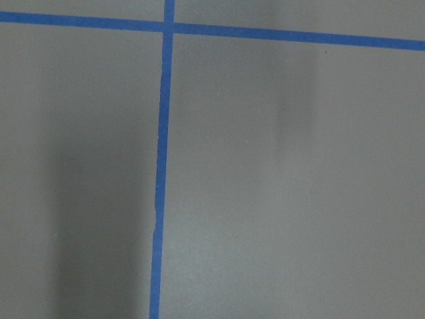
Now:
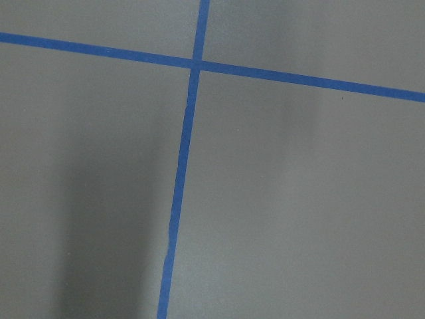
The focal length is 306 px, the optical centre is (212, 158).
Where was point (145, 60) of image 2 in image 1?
[114, 26]
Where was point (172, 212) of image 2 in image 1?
[156, 186]
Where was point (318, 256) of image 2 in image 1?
[311, 220]
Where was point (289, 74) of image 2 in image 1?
[268, 30]
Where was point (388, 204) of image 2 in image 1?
[382, 161]
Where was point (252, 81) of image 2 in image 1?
[229, 41]
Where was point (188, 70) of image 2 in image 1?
[161, 34]
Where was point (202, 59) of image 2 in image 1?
[175, 21]
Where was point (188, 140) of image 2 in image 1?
[166, 109]
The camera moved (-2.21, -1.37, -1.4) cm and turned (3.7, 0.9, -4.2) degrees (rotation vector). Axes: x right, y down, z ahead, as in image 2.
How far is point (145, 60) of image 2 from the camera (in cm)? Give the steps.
Match in image 1: (114, 26)
Lens distortion: small
Corrected for the turn = (114, 26) rotated by (-3.7, -0.9, 4.2) degrees = (120, 41)
Shift in x = 120 − 145 = -25 px
Pixels from centre = 120 − 212 = -92 px
Depth = (focal length × move right − pixels from centre × move ahead) ÷ shift = (306 × (-2.21) − (-92) × (-1.4)) ÷ (-25) = (-676.26 − 128.8) ÷ (-25) = -805.06 ÷ (-25) = 32.2 cm
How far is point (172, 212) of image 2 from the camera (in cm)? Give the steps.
Match in image 1: (156, 186)
Lens distortion: small
Corrected for the turn = (156, 186) rotated by (-3.7, -0.9, 4.2) degrees = (148, 202)
Shift in x = 148 − 172 = -24 px
Pixels from centre = 148 − 212 = -64 px
Depth = (focal length × move right − pixels from centre × move ahead) ÷ shift = (306 × (-2.21) − (-64) × (-1.4)) ÷ (-24) = (-676.26 − 89.6) ÷ (-24) = -765.86 ÷ (-24) = 31.9 cm
